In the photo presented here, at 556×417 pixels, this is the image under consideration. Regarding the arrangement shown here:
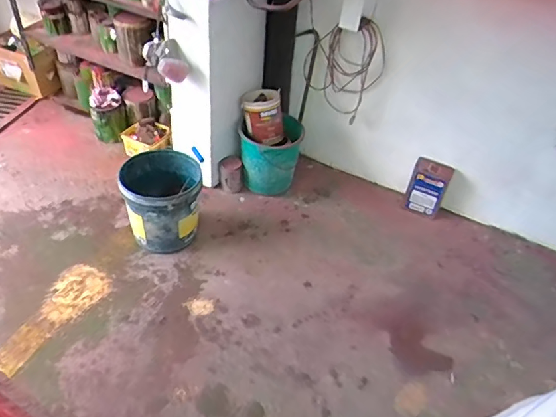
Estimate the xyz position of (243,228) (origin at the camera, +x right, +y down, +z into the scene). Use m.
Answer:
(-0.152, 0.090, 2.034)

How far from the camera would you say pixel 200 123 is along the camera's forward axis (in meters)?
2.062

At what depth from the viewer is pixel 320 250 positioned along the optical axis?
1.974 meters

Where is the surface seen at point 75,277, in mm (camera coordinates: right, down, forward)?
(-781, 265, 1767)

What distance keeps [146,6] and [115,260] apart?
44.25 inches

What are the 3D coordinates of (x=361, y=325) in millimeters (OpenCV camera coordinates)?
(314, 439, 1726)

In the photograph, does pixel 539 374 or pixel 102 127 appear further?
pixel 102 127

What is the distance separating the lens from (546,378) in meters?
1.606

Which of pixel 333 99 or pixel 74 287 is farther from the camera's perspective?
pixel 333 99

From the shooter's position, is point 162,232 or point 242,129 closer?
point 162,232

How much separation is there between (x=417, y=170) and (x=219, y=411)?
4.466 ft

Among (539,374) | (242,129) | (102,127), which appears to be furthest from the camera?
(102,127)

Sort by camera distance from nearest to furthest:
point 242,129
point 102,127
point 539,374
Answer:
point 539,374
point 242,129
point 102,127

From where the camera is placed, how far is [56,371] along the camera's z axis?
146.9 cm

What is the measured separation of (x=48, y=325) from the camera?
5.172 ft

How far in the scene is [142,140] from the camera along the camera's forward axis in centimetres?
234.6

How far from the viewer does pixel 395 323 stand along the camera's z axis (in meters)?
1.738

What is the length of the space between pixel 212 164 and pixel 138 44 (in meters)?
0.665

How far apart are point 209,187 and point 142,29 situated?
788 mm

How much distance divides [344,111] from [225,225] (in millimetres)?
836

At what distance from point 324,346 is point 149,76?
137.8 cm

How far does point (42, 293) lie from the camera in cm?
169.4

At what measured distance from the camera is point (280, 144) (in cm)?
198.8
